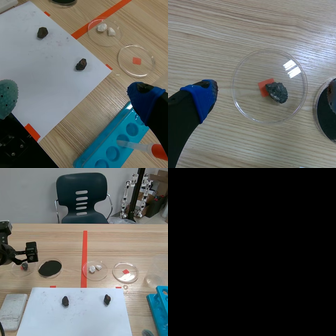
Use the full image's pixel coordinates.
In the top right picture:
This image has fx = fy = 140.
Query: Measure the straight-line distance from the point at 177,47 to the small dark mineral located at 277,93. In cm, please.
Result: The distance is about 14.8 cm.
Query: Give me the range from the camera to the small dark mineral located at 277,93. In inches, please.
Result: Maybe 6.2 in.
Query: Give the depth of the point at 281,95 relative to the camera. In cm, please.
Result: 15.7 cm.
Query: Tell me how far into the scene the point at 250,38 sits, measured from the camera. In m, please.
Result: I'd say 0.189 m.
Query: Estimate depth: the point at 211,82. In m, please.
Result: It's roughly 0.102 m from the lens.
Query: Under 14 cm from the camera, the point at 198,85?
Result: Yes
